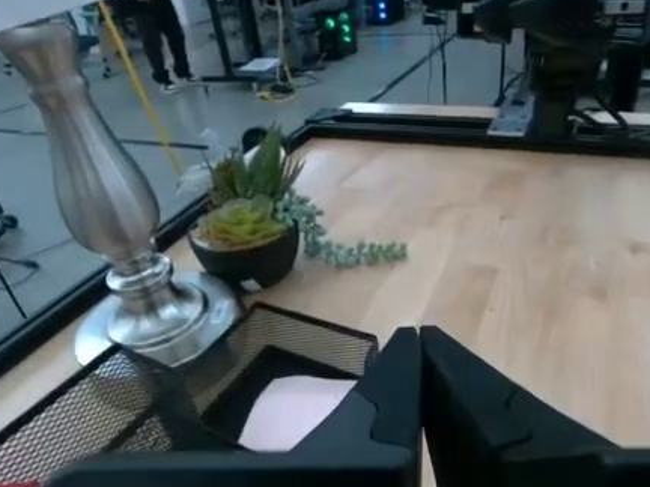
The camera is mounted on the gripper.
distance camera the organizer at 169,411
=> 246 millimetres
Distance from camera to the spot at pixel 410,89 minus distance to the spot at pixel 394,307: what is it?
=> 3264 millimetres
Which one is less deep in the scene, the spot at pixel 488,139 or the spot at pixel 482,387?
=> the spot at pixel 482,387
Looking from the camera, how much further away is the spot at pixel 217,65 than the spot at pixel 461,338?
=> 4196 millimetres
